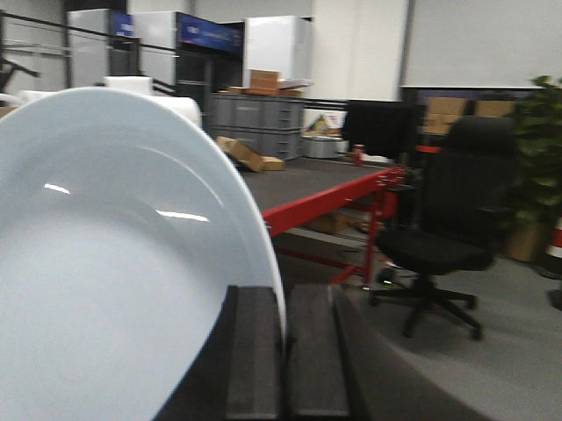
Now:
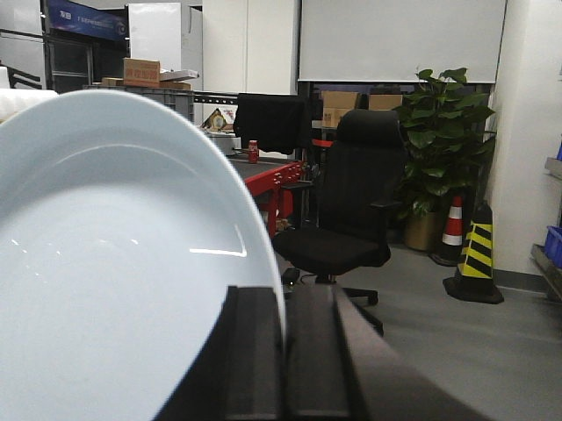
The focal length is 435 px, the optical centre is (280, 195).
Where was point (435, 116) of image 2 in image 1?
[549, 123]
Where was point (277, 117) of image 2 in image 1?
[382, 123]
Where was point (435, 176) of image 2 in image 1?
[545, 185]
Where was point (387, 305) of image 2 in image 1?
[485, 310]
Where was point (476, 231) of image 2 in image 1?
out of view
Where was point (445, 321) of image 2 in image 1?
[550, 332]
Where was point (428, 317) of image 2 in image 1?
[531, 327]
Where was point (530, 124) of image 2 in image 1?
out of view
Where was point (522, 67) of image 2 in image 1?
out of view
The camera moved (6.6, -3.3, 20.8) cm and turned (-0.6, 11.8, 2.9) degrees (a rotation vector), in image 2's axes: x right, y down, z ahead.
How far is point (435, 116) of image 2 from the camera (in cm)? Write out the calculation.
Match in image 1: (549, 123)
Lens distortion: small
With the camera's turn undone = (549, 123) rotated by (0.6, -11.8, -2.9) degrees = (435, 115)
Disparity in y = 115 − 116 = -1 px, too small to triangulate
Estimated depth ≈ 294.0 cm
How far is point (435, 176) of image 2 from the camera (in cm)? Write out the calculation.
Match in image 1: (545, 185)
Lens distortion: small
With the camera's turn undone = (545, 185) rotated by (0.6, -11.8, -2.9) degrees = (434, 172)
Disparity in y = 172 − 176 = -4 px, too small to triangulate
Estimated depth ≈ 294.4 cm
